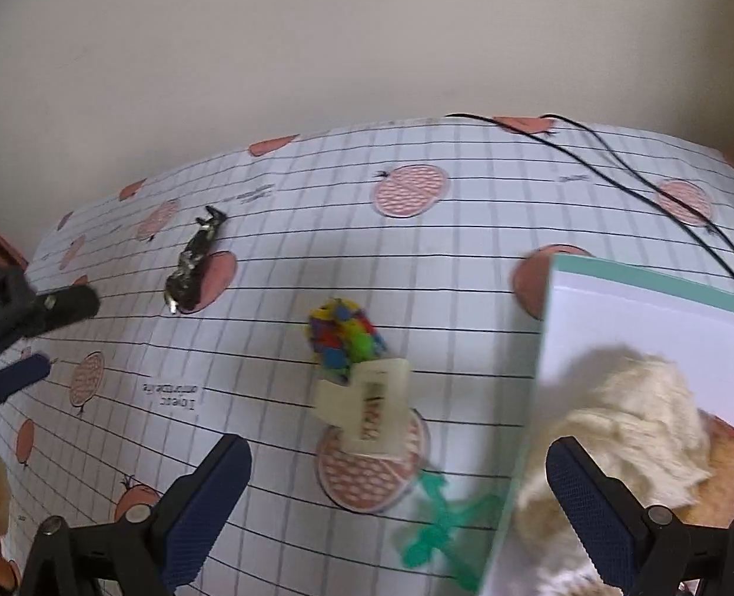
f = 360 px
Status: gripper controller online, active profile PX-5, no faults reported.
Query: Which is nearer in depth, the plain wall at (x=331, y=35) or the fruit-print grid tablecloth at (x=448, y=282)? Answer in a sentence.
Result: Comparing how far the plain wall at (x=331, y=35) and the fruit-print grid tablecloth at (x=448, y=282) are from the camera, the nearer is the fruit-print grid tablecloth.
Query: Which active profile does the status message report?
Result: Profile PX-5
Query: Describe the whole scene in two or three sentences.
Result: Several small items, including a multicoloured lump and a pale plastic piece, lie on a white surface printed with a grid and reddish fruit-like shapes. An open white container with a green rim holds a crumpled cream-coloured item, and dark cables run across the surface near a plain wall. Dark gripper fingers are visible at the edges of the view.
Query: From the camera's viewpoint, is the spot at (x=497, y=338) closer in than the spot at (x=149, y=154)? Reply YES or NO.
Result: YES
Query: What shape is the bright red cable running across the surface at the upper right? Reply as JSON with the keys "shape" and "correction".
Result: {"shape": "long, thin and gently curved", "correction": "The cable is black, not bright red."}
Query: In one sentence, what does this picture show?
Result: A gripper's fingers reach over a patterned, cloth-like surface with several small objects and an open container on it.
